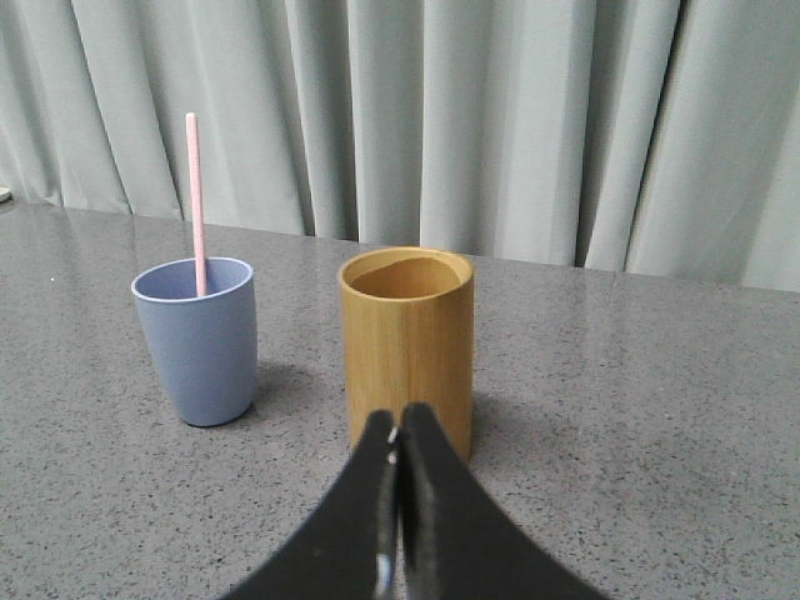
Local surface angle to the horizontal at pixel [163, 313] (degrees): 83°
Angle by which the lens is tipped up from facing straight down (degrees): 65°
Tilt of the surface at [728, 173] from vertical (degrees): 2°
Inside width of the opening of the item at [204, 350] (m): 0.072 m
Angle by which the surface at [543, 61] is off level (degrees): 89°
